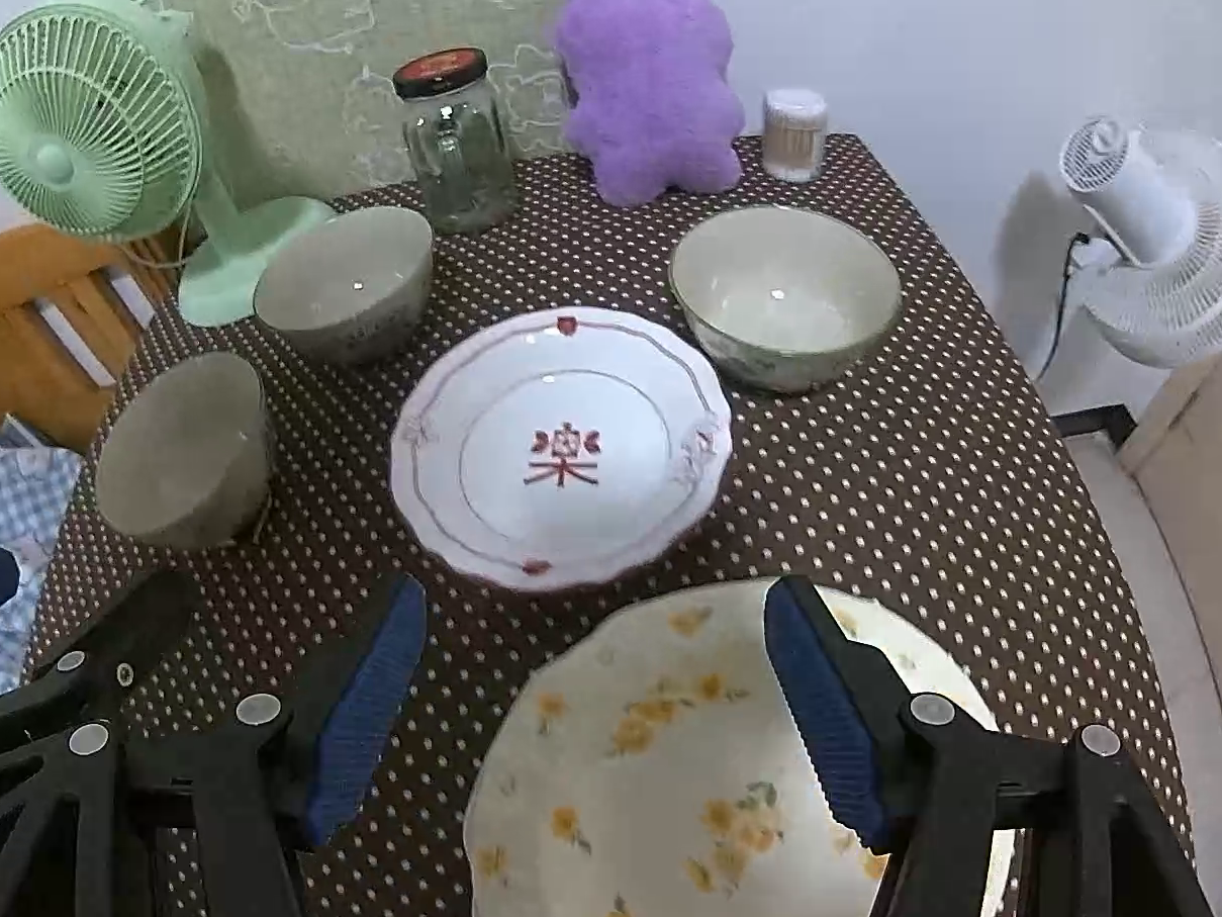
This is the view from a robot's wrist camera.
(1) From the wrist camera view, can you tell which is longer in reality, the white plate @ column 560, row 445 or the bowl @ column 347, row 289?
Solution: The white plate.
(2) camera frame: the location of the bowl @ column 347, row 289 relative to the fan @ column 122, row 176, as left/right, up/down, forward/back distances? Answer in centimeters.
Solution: 14 cm right; 7 cm down; 10 cm forward.
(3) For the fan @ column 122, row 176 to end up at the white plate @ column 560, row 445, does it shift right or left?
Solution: Right.
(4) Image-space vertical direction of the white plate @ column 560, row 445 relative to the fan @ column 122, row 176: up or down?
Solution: Down.
